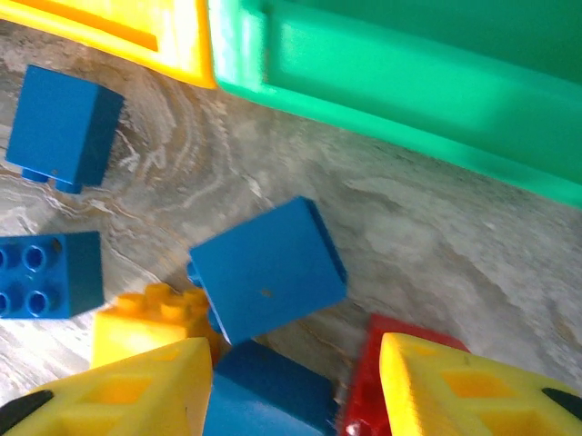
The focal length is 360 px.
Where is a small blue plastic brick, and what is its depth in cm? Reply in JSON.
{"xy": [65, 120], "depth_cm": 13.0}
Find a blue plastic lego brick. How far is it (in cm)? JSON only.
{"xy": [274, 270], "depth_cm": 10.2}
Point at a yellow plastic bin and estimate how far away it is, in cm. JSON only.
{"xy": [162, 35], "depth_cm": 9.9}
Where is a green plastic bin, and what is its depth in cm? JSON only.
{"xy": [469, 84], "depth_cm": 8.3}
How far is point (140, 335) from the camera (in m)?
0.110
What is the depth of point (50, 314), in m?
0.126
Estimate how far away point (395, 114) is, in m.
0.092
